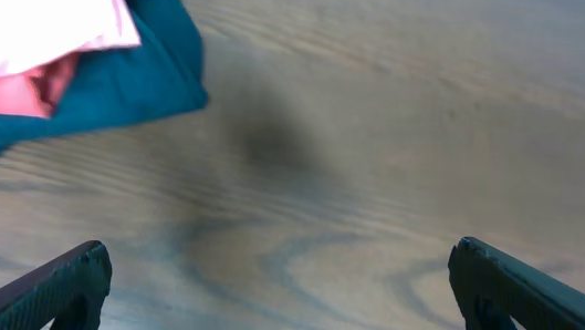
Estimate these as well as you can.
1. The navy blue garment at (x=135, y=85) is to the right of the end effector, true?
No.
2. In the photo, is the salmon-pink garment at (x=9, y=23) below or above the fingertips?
Above.
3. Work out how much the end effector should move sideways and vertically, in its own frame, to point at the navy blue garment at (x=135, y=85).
Left 0.118 meters, then down 0.023 meters.
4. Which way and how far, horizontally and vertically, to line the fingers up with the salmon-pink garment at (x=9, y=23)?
Left 0.164 meters, then up 0.036 meters.
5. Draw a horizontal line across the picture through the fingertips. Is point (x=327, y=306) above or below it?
Below.
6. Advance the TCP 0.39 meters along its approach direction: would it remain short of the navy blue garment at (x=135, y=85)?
No.
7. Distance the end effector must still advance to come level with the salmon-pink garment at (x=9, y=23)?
0.150 meters.
